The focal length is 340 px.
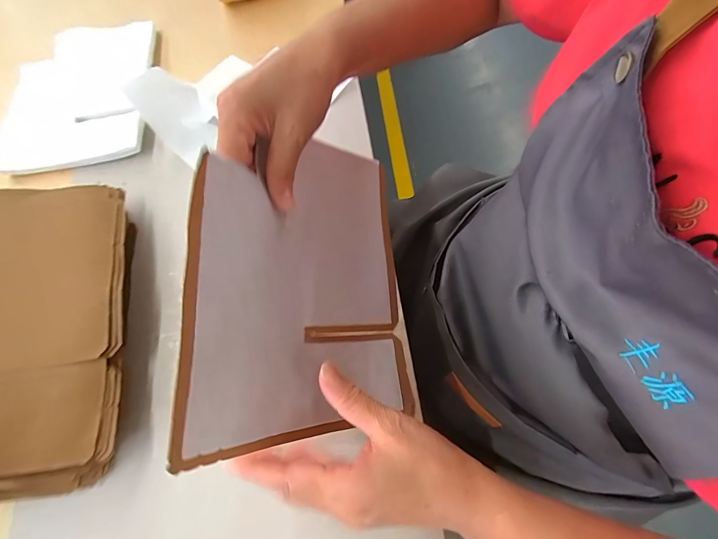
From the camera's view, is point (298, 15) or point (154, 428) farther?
point (298, 15)

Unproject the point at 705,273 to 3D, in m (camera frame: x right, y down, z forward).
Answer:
(0.141, 0.002, 0.139)

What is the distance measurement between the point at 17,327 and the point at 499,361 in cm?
43.4

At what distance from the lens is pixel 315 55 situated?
0.799ft

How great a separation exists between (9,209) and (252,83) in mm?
299

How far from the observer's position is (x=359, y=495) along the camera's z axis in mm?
203

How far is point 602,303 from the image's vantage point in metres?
0.207

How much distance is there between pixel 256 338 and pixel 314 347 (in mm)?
52

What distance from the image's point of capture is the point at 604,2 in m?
0.221

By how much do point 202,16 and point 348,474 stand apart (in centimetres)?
64.1

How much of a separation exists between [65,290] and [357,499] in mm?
317

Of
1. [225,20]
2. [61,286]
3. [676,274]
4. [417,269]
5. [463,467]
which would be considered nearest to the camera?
[676,274]

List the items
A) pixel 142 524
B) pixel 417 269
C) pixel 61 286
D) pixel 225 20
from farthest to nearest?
pixel 225 20
pixel 417 269
pixel 61 286
pixel 142 524

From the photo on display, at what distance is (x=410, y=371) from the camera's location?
0.311 metres

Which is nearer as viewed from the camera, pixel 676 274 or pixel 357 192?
pixel 676 274

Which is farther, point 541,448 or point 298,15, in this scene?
point 298,15

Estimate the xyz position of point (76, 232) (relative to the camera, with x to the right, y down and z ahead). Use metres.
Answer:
(-0.281, -0.037, 0.338)

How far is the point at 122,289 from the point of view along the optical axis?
1.062ft

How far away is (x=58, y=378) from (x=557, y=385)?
416 millimetres

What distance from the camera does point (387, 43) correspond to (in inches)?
11.36

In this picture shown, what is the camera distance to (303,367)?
0.854ft

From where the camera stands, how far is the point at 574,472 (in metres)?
0.318

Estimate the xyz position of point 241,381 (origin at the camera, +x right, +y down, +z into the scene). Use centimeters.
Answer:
(-7.6, 7.3, 22.2)
